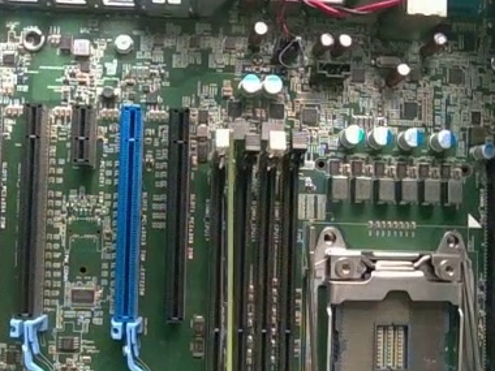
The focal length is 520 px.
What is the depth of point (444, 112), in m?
0.23
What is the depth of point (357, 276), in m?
0.23
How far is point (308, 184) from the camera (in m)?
0.23
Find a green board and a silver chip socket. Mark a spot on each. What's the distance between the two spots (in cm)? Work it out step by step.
Green board: at (86, 34), depth ≈ 22.7 cm
Silver chip socket: at (390, 339), depth ≈ 22.6 cm
Offset across the image ≈ 19.0 cm
Depth offset = 22.7 - 22.6 = 0.1 cm
Distance = sqrt(offset across the image^2 + depth offset^2) = sqrt(19.0^2 + 0.1^2) = 19.0 cm
